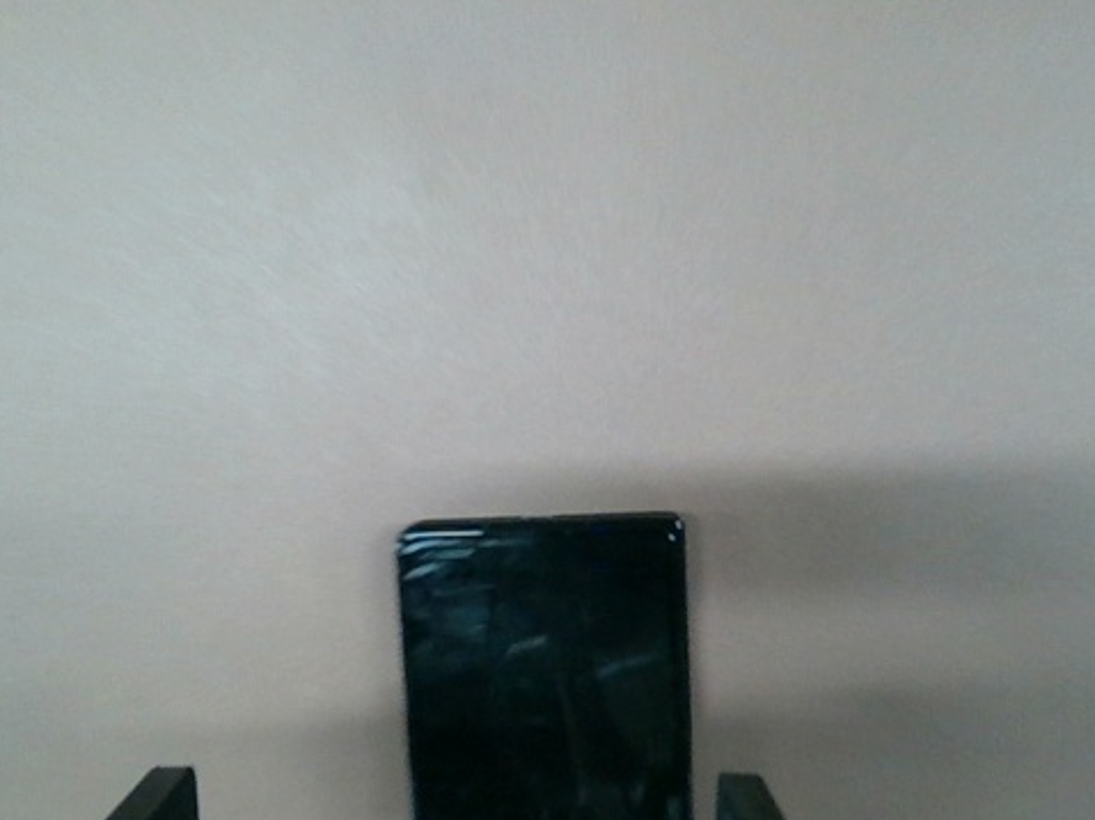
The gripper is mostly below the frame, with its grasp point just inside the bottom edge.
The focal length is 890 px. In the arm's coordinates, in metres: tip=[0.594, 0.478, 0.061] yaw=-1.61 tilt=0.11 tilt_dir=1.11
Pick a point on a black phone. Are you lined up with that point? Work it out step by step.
Black phone: at (541, 624)
Spot straight below the gripper: (498, 703)
Offset right in the picture ≈ 0.011 m
Offset up in the picture ≈ 0.020 m
Picture right, in the arm's axes = (cos(yaw), sin(yaw)) = (cos(-1.61), sin(-1.61)) = (-0.039, -0.999)
Picture up, in the arm's axes = (-sin(yaw), cos(yaw)) = (0.999, -0.039)
Move = offset right × picture right + offset up × picture up = 0.011 × (-0.039, -0.999) + 0.020 × (0.999, -0.039) = (0.020, -0.012) m
New position = tip + move = (0.594, 0.478) + (0.020, -0.012) = (0.614, 0.466) m
Distance to move = √(0.020² + (-0.012)²) = 0.023 m
Lined up (within 0.02 m)? 0.023 ≥ 0.02, so no
